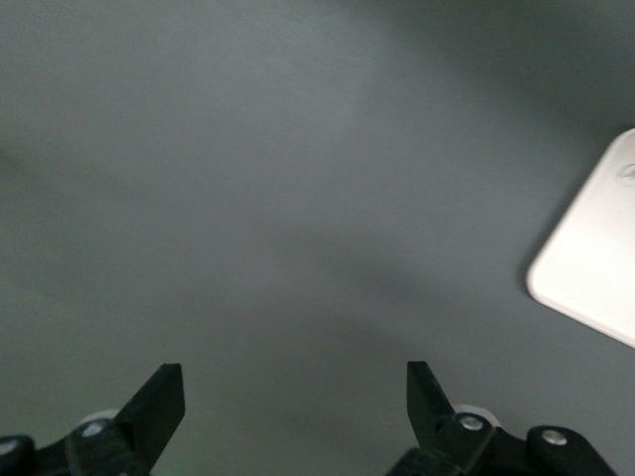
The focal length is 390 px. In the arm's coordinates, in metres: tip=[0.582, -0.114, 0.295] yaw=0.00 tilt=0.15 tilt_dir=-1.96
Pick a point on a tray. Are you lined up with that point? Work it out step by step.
Tray: pixel (594, 269)
Going straight down, the gripper lands at: (326, 237)
Offset right in the picture ≈ 0.312 m
Offset up in the picture ≈ -0.037 m
Picture right, in the arm's axes = (cos(yaw), sin(yaw)) = (cos(0.00), sin(0.00)) = (1.000, 0.000)
Picture up, in the arm's axes = (-sin(yaw), cos(yaw)) = (0.000, 1.000)
Move = offset right * picture right + offset up * picture up = 0.312 * (1.000, 0.000) + (-0.037) * (0.000, 1.000) = (0.312, -0.037) m
Goal = tip + move = (0.582, -0.114) + (0.312, -0.037) = (0.894, -0.151) m
Length of the move = sqrt(0.312^2 + (-0.037)^2) = 0.314 m
Lined up (within 0.02 m)? 0.314 >= 0.02, so no
